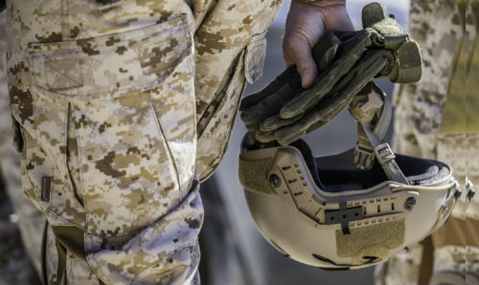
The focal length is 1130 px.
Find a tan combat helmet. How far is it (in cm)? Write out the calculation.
Pixel: (344, 202)
Opposite edges: (244, 194), (451, 208)
Span in the image = √((451 - 244)² + (208 - 194)²) = 207 px
Physical span ≈ 27.8 cm
Depth = focal length × physical span / span in the image = 1130 × 27.8 / 207 = 151.8 cm
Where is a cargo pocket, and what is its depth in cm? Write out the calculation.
Pixel: (117, 125)
Opposite edges: (103, 234), (126, 32)
Span in the image = √((126 - 103)² + (234 - 32)²) = 203 px
Physical span ≈ 22.8 cm
Depth = focal length × physical span / span in the image = 1130 × 22.8 / 203 = 126.9 cm
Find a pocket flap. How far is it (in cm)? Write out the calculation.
Pixel: (109, 62)
Opposite edges: (33, 77), (192, 45)
Span in the image = √((192 - 33)² + (77 - 45)²) = 162 px
Physical span ≈ 18.0 cm
Depth = focal length × physical span / span in the image = 1130 × 18.0 / 162 = 125.6 cm
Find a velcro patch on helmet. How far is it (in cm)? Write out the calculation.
Pixel: (371, 242)
Opposite edges: (337, 251), (404, 231)
Span in the image = √((404 - 337)² + (251 - 231)²) = 70 px
Physical span ≈ 9.3 cm
Depth = focal length × physical span / span in the image = 1130 × 9.3 / 70 = 150.1 cm
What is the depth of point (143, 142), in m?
1.261
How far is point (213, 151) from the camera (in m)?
1.455
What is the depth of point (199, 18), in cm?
133.4
